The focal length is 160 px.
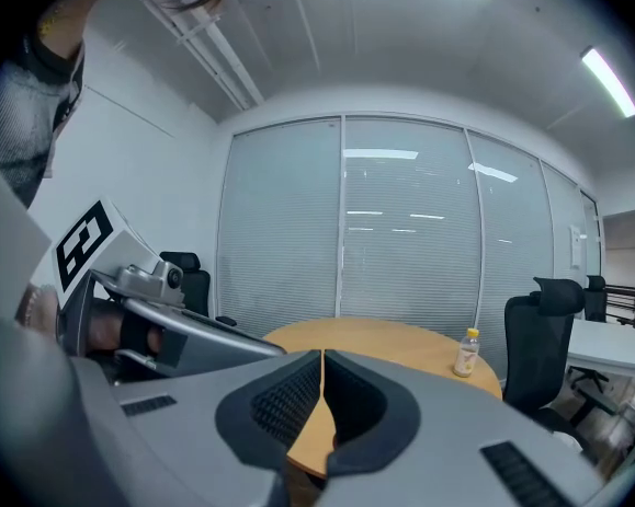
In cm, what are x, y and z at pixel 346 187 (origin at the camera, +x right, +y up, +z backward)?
(21.0, 49.4, -119.4)

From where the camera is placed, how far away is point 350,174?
1.19m

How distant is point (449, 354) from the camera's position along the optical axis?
521 mm

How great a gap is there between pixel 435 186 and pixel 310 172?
3.167 feet

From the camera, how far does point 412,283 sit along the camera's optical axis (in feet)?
3.44

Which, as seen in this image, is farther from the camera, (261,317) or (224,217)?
(224,217)

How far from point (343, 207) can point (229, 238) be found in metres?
1.00

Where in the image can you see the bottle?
(468,354)

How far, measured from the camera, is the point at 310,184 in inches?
49.20

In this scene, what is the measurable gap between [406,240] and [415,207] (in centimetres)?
25.5

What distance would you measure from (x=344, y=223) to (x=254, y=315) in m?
1.03

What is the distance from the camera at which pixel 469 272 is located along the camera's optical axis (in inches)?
37.49

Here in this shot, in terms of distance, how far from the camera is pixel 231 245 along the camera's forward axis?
53.41 inches

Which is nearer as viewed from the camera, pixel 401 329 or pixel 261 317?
pixel 401 329

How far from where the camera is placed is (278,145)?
1338 mm

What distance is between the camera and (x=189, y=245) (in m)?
1.30

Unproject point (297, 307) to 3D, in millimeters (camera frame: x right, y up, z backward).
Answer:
(-151, -407, -1206)

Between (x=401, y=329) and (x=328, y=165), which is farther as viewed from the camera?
(x=328, y=165)
